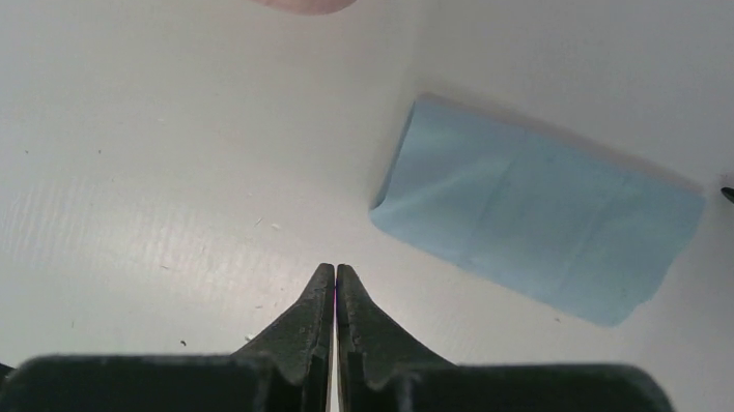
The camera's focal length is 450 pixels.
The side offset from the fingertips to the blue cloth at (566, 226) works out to 4.2 in right.
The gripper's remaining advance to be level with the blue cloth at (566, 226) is 1.7 in.
